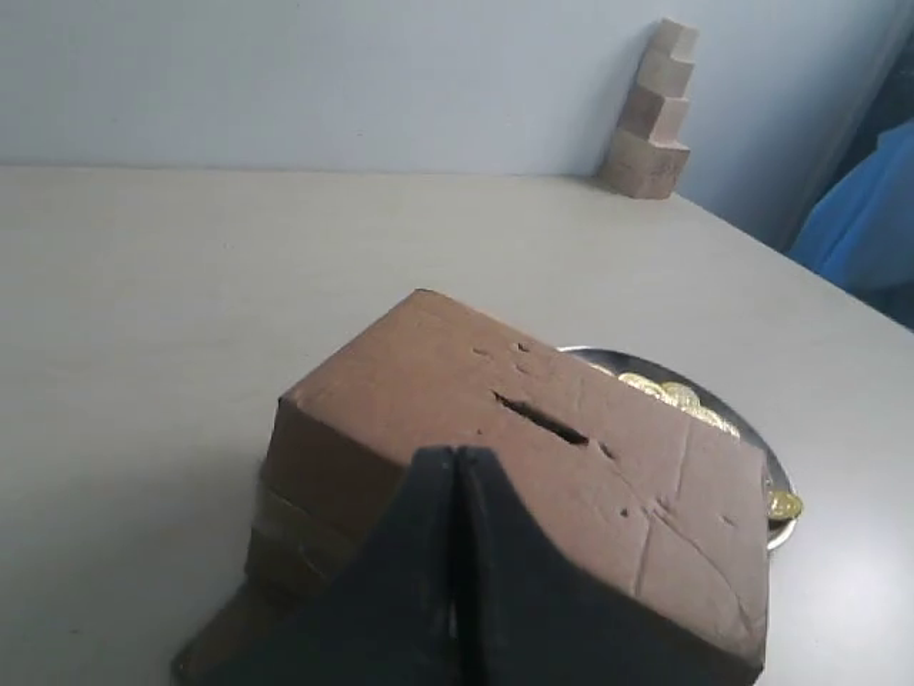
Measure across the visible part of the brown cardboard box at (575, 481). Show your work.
Actual size ~ 19.3 cm
Edge pixels: (282, 398), (766, 535)
Apparent size = sqrt((766 - 282)**2 + (535 - 398)**2) = 503 px
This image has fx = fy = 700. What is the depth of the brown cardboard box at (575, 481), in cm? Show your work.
Depth = focal length * actual size / apparent size = 700 * 19.3 / 503 = 26.9 cm
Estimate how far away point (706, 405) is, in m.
0.540
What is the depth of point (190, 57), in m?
0.603
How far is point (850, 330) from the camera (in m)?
0.792
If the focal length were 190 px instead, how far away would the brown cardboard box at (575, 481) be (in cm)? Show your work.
Depth = focal length * actual size / apparent size = 190 * 19.3 / 503 = 7.3 cm
